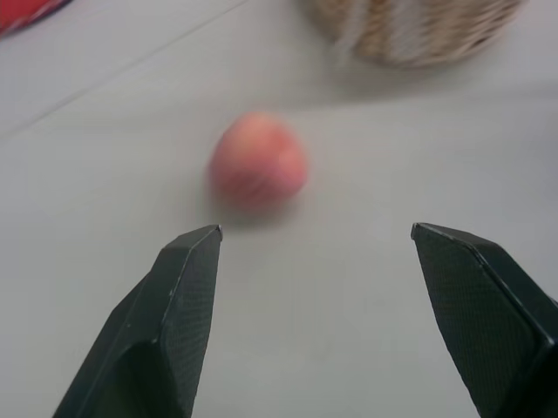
Question: Can you tell how far pixel column 240, row 139 is from the camera (millimeters)? Roughly is fine. Answer in JSON.
Answer: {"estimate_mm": 216}

Question: What's the distance to pixel column 496, row 364 from the camera position (millimeters)? Roughly is fine. Answer in JSON.
Answer: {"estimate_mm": 64}

Question: How far from the camera would you say pixel column 485, row 240 is (millimeters)? Roughly is fine. Answer in JSON.
Answer: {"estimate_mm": 76}

Question: Tell me how far it is between pixel column 496, row 364 and pixel column 520, row 331. I need it in millimeters. Roughly is fine. Answer in JSON.
Answer: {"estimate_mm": 10}

